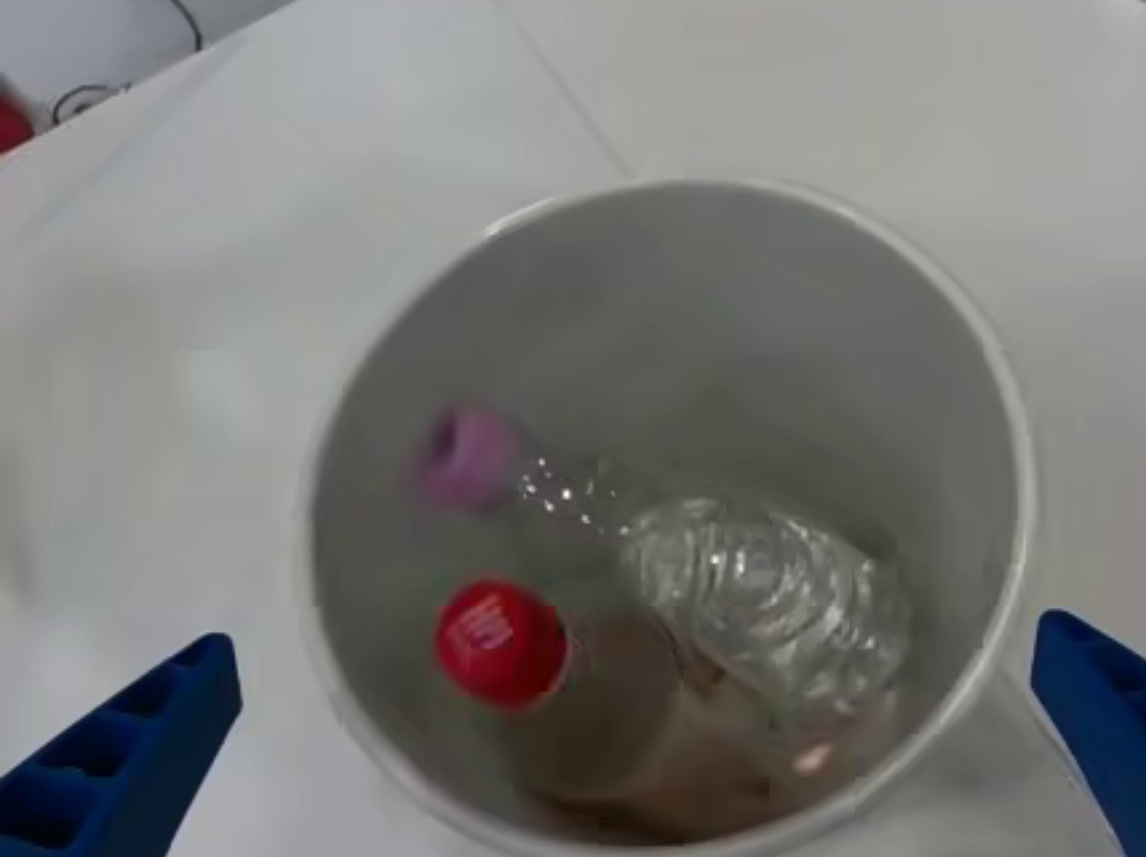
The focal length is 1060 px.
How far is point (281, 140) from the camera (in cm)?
71.9
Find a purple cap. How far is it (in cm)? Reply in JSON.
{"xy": [466, 460], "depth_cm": 35.3}
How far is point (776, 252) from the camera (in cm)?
34.8
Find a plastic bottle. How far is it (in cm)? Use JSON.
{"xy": [802, 620], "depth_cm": 38.1}
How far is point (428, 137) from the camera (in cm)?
69.2
